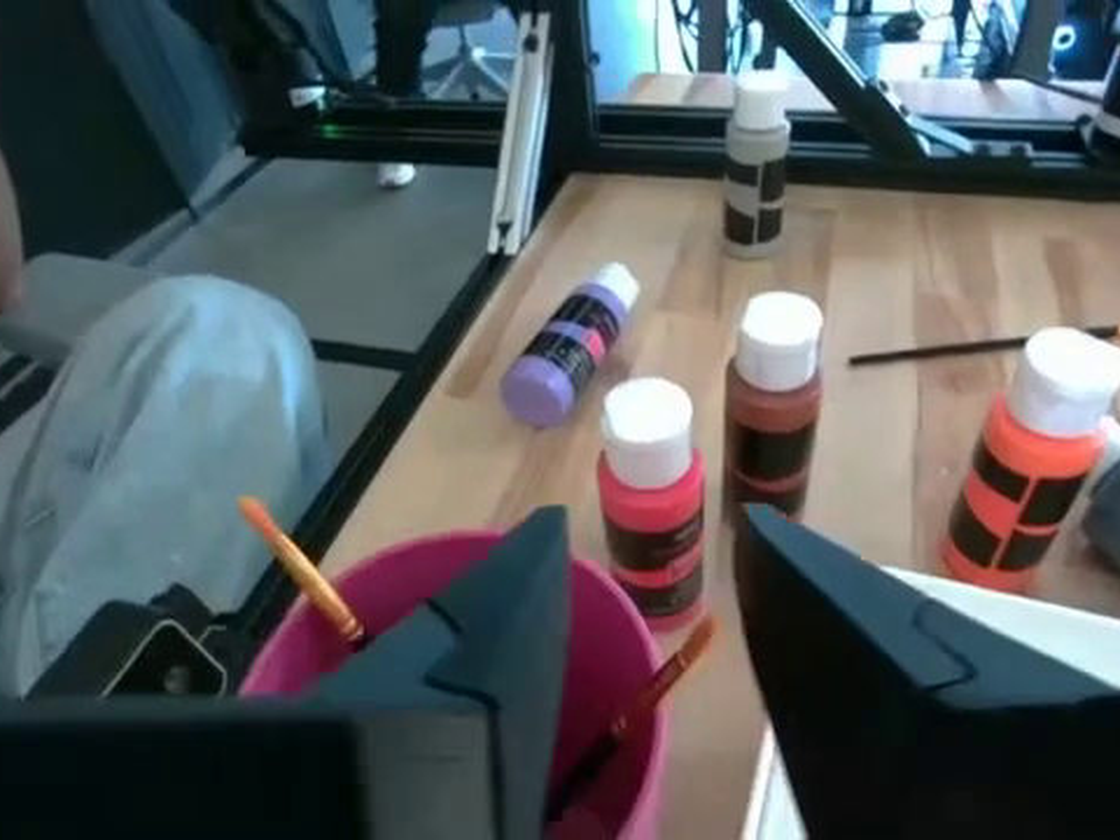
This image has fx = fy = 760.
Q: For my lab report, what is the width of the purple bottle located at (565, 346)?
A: around 3.3 cm
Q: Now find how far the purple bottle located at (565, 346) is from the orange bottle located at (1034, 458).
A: around 19.7 cm
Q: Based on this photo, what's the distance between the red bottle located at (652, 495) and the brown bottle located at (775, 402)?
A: around 5.8 cm
